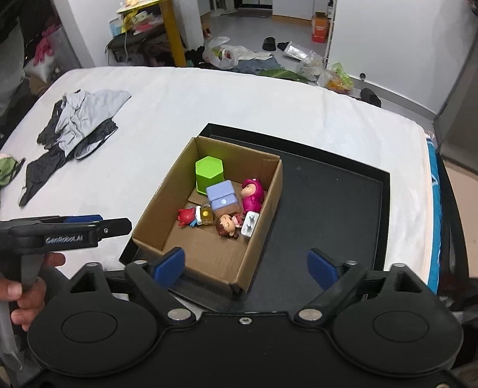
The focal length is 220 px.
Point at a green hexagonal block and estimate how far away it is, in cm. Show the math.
Location: (209, 172)
Edge pixels: (195, 176), (224, 174)
Span in pixels = sqrt((224 - 195)^2 + (176 - 174)^2) = 29 px
True span ≈ 4.7 cm
Depth = focal length * true span / span in pixels = 220 * 4.7 / 29 = 35.7 cm
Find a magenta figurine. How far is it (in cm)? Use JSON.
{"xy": [252, 194], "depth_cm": 36.5}
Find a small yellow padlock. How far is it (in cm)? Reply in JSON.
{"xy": [206, 214], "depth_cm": 36.3}
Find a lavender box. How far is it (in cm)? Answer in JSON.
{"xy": [223, 195], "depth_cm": 34.9}
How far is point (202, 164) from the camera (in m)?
0.37
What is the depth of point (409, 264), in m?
0.32
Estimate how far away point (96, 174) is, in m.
0.47
